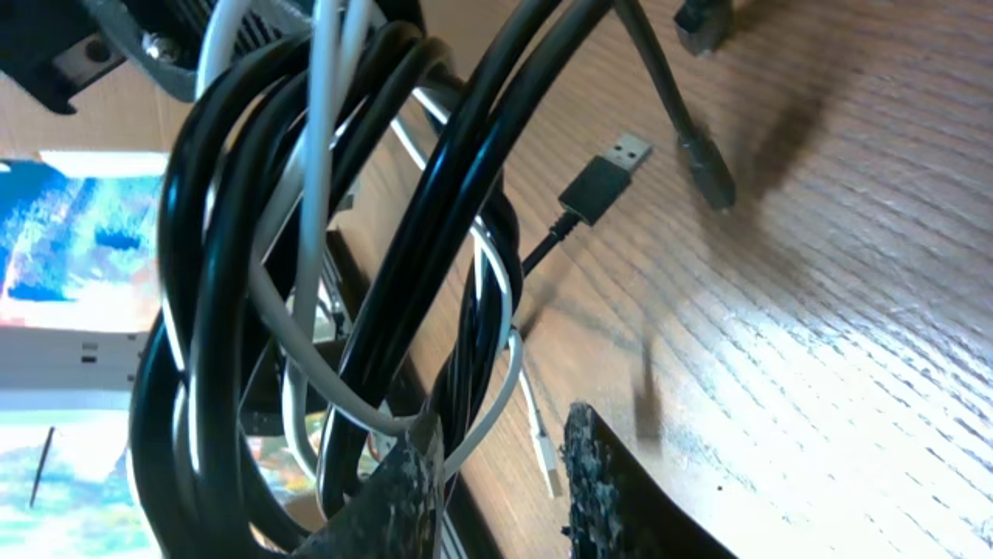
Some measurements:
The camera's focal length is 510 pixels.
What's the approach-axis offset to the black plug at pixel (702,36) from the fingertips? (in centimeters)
In the gripper's forward direction, the gap from the tips to the black plug at pixel (702,36) measures 10.3 centimeters.
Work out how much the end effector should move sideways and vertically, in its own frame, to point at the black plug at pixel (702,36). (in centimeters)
The alignment correction needed for the black plug at pixel (702,36) in the end effector's frame is 6.5 centimeters right and 7.5 centimeters up.
